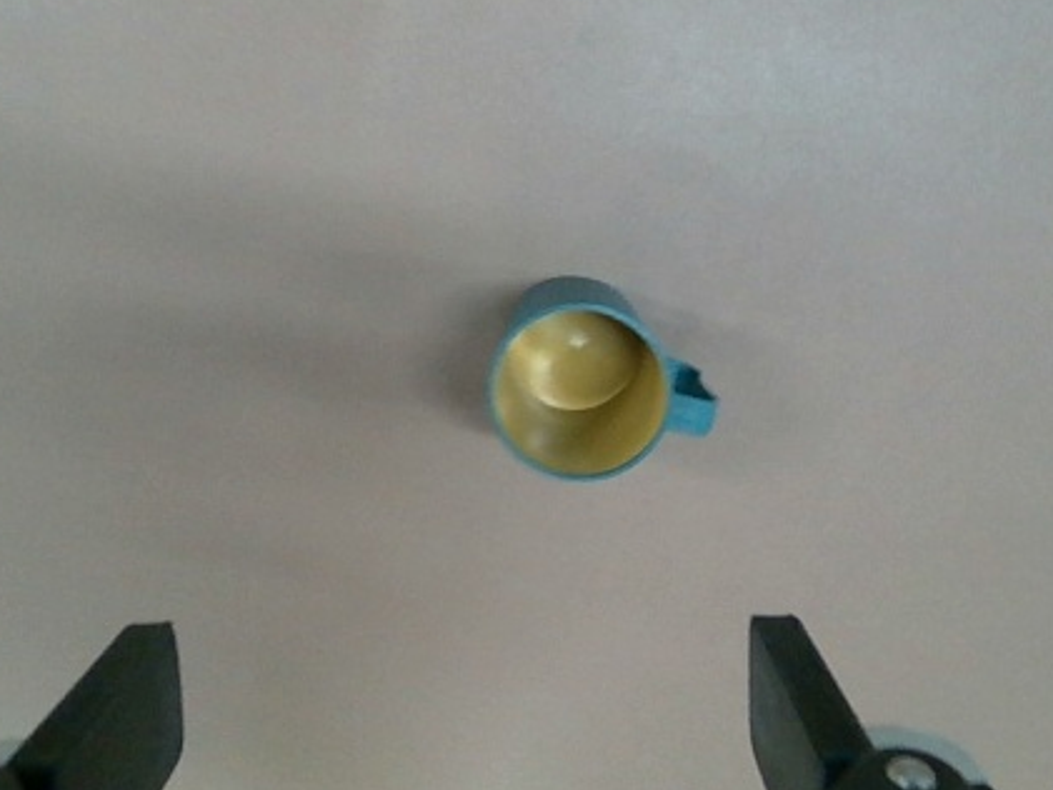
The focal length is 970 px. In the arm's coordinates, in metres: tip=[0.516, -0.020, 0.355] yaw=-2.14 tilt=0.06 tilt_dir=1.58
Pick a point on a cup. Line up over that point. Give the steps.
Cup: at (586, 391)
Going straight down, the gripper lands at: (534, 308)
Error right in the image ≈ 0.027 m
Error up in the image ≈ -0.051 m
Image right, in the arm's axes = (cos(yaw), sin(yaw)) = (cos(-2.14), sin(-2.14)) = (-0.539, -0.842)
Image up, in the arm's axes = (-sin(yaw), cos(yaw)) = (0.842, -0.539)
Move = error right × image right + error up × image up = 0.027 × (-0.539, -0.842) + (-0.051) × (0.842, -0.539) = (-0.057, 0.005) m
Goal = tip + move = (0.516, -0.020) + (-0.057, 0.005) = (0.459, -0.015) m
Length of the move = √((-0.057)² + 0.005²) = 0.057 m
Lined up to begin with (within 0.02 m)? 0.057 ≥ 0.02, so no
